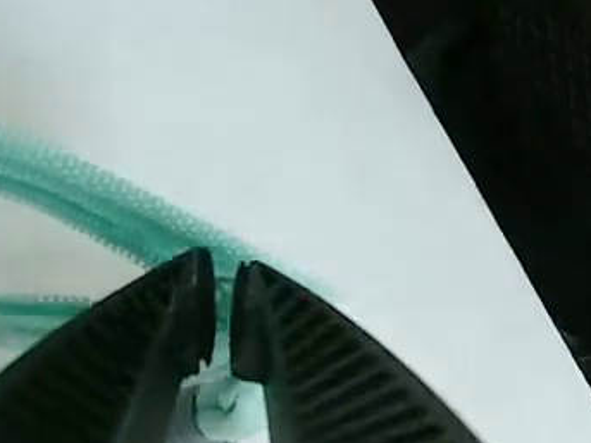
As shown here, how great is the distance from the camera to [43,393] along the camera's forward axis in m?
0.095

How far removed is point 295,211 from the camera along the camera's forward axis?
1.228 ft

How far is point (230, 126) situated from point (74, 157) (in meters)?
0.079

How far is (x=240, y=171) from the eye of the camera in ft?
1.190

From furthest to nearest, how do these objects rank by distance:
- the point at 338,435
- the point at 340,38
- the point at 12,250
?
the point at 340,38 > the point at 12,250 > the point at 338,435

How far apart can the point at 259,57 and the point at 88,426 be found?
31.1 centimetres

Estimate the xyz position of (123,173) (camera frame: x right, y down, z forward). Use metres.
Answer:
(-0.074, -0.021, 0.330)

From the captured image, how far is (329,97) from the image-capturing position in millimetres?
403

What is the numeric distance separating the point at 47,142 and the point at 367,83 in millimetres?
181

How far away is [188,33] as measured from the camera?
36.5 centimetres

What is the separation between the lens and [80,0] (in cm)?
33.8

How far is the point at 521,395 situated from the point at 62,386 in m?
0.363

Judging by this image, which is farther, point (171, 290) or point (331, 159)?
point (331, 159)

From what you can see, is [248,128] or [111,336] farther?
[248,128]

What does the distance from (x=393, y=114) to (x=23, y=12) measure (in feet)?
0.658

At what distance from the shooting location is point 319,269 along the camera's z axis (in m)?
0.374

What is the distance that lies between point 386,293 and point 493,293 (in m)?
0.072

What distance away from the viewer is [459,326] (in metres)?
0.412

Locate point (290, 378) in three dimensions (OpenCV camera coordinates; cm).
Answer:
(-0.1, 2.0, 10.4)

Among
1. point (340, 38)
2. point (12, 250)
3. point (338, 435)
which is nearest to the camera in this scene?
point (338, 435)

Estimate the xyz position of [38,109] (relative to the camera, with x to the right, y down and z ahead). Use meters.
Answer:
(-0.107, -0.047, 0.316)

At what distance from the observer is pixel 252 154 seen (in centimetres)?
36.9

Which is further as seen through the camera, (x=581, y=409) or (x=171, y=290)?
(x=581, y=409)
